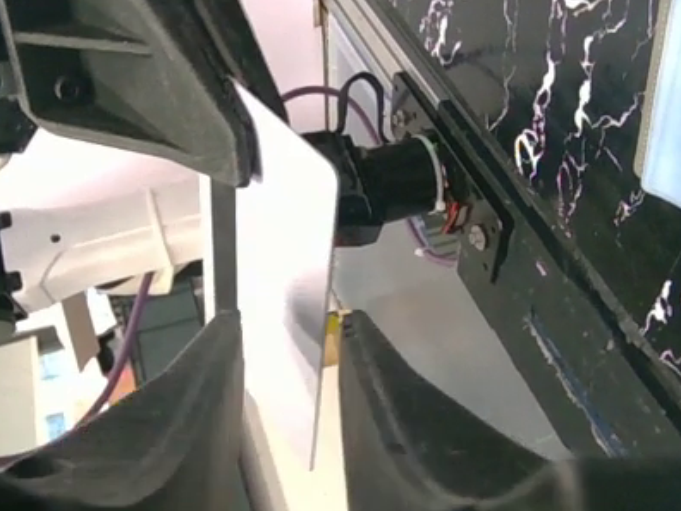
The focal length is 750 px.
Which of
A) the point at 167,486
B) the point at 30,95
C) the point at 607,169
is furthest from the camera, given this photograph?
the point at 607,169

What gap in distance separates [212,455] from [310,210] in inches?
2.19

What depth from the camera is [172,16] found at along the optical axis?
146mm

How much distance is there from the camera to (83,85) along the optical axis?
0.604ft

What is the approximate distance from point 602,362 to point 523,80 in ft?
0.575

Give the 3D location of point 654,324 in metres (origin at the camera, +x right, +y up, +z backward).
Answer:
(0.161, -0.035, -0.394)

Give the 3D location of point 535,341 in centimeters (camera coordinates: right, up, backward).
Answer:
(13.4, -5.9, -52.6)

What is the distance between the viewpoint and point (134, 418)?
8.7 cm

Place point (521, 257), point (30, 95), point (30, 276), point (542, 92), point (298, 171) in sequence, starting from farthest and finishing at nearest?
point (521, 257)
point (30, 276)
point (542, 92)
point (30, 95)
point (298, 171)

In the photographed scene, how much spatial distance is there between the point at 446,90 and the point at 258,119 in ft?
1.466

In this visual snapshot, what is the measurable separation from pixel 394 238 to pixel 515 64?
35.5 centimetres

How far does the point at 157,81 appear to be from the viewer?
15.8 centimetres

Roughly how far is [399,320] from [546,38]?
1.590 feet

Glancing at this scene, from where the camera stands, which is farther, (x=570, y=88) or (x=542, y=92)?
(x=542, y=92)

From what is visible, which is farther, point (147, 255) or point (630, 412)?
point (147, 255)

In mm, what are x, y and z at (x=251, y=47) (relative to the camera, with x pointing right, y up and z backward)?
(-18, 42, -150)

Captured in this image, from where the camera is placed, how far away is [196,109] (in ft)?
0.488

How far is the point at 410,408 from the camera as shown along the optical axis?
9.2 centimetres

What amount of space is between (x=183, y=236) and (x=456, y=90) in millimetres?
226

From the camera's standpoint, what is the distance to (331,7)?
2.609 ft

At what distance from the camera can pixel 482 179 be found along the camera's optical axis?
0.548 m

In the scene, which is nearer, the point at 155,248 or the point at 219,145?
the point at 219,145

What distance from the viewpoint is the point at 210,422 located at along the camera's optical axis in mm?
96
